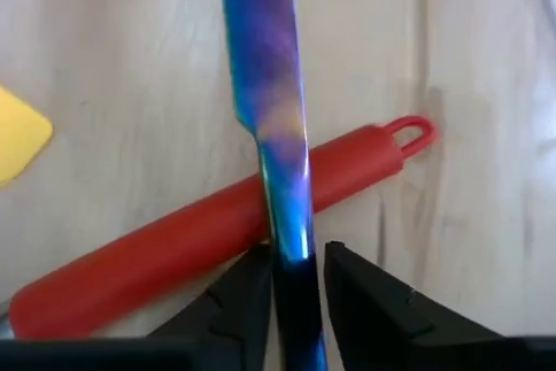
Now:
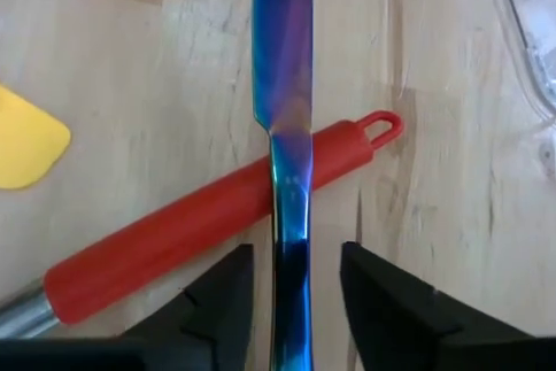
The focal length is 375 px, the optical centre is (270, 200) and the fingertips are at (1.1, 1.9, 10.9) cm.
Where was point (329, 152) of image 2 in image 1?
[352, 160]
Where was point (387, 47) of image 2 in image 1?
[411, 43]
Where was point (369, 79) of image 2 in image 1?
[391, 77]
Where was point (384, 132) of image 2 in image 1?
[415, 139]
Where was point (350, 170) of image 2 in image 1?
[378, 180]
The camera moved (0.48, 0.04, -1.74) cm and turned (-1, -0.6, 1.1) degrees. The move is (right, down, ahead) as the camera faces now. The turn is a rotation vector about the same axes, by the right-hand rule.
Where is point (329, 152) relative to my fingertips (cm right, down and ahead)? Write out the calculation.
Match in image 1: (352, 160)
Lens distortion: small
Corrected for the turn = (352, 160) rotated by (1, 0.6, -1.1) degrees = (355, 152)
Disparity in x = 355 - 329 = 26 px
Pixels from centre = 355 - 270 = 85 px
Depth = (focal length × move right - pixels from centre × move ahead) / disparity = (375 × 0.48 - 85 × (-1.74)) / 26 = (180 - (-147.9)) / 26 = 327.9 / 26 = 12.6 cm
Right of the camera = (x - centre x) × depth / focal length = (329 - 270) × 12.6 / 375 = 2.0 cm
Down from the camera = (y - centre y) × depth / focal length = (152 - 200) × 12.6 / 375 = -1.6 cm
Offset = (right, down, depth) - fingertips = (2.0, -1.6, 12.6) - (1.1, 1.9, 10.9) = (0.9, -3.5, 1.7) cm
Would closing now pinch that exact spot? no
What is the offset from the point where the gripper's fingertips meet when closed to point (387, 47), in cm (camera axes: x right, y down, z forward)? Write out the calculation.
Match in image 1: (411, 43)
Lens distortion: small
Corrected for the turn = (411, 43) rotated by (1, 0.6, -1.1) degrees = (413, 32)
Disparity in x = 413 - 387 = 26 px
Pixels from centre = 413 - 270 = 143 px
Depth = (focal length × move right - pixels from centre × move ahead) / disparity = (375 × 0.48 - 143 × (-1.74)) / 26 = (180 - (-248.82)) / 26 = 428.82 / 26 = 16.5 cm
Right of the camera = (x - centre x) × depth / focal length = (387 - 270) × 16.5 / 375 = 5.1 cm
Down from the camera = (y - centre y) × depth / focal length = (47 - 200) × 16.5 / 375 = -6.7 cm
Offset = (right, down, depth) - fingertips = (5.1, -6.7, 16.5) - (1.1, 1.9, 10.9) = (4.0, -8.6, 5.6) cm
Would closing now pinch that exact spot? no
